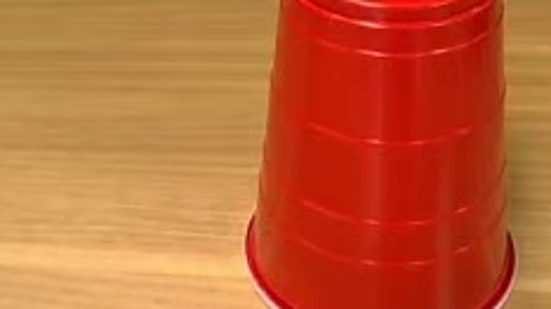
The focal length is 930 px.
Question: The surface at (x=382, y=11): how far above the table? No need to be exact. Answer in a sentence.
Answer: Its height is 11cm.

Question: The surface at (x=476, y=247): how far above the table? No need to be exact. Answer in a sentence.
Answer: It's 3cm up.

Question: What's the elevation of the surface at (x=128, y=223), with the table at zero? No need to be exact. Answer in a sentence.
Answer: Its height is 0cm.

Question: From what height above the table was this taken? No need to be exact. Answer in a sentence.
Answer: It's 23cm up.

